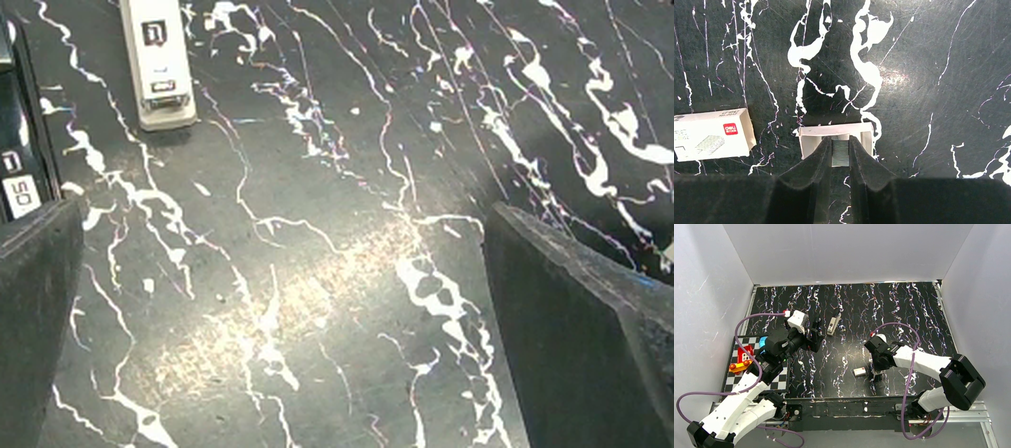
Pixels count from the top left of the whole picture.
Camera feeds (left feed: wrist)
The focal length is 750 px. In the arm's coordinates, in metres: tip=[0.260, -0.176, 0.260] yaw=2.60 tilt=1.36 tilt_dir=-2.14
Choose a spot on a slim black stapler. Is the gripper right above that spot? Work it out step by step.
Slim black stapler: pixel (1, 116)
Going straight down, the gripper lands at: (221, 397)
Gap right in the picture ≈ -0.118 m
Gap up in the picture ≈ 0.124 m
Picture right, in the arm's axes = (cos(yaw), sin(yaw)) = (cos(2.60), sin(2.60)) = (-0.857, 0.516)
Picture up, in the arm's axes = (-sin(yaw), cos(yaw)) = (-0.516, -0.857)
Move = gap right × picture right + gap up × picture up = -0.118 × (-0.857, 0.516) + 0.124 × (-0.516, -0.857) = (0.037, -0.167) m
New position = tip + move = (0.260, -0.176) + (0.037, -0.167) = (0.297, -0.343) m
Length of the move = √(0.037² + (-0.167)²) = 0.171 m
Lined up (within 0.02 m)? 0.171 ≥ 0.02, so no
